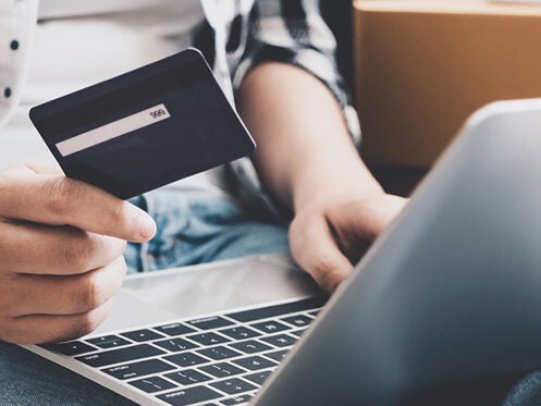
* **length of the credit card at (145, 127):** 8.9 cm
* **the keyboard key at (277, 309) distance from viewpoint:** 79.4 cm
